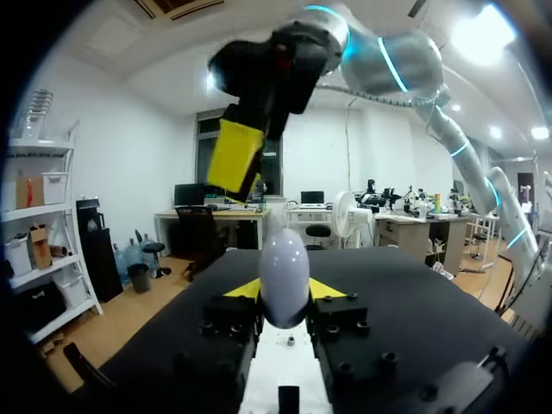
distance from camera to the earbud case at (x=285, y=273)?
0.3 feet.

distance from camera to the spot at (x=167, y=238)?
8.1 feet.

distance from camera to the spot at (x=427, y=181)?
7.8 feet.

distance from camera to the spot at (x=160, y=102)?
6.4 feet.

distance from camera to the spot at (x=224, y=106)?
8.6 feet.

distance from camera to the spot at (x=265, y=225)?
8.5 feet.

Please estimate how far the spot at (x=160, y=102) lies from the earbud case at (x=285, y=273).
10.5 feet.

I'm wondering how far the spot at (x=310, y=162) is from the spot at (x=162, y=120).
8.3 feet.

